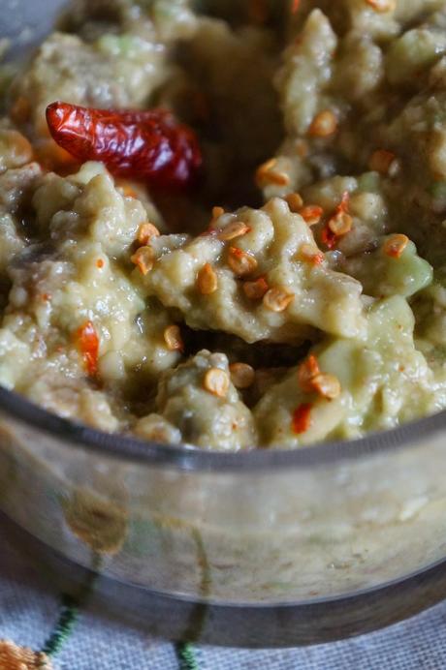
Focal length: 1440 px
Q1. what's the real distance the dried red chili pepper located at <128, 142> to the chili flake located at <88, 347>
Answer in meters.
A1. Around 0.038 meters.

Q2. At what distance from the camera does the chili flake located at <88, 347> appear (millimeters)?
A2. Around 178 millimeters.

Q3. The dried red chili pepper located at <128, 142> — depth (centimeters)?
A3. Around 20.3 centimeters.

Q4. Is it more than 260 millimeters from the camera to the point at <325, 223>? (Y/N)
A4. N.

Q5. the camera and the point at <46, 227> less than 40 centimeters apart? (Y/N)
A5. Y.

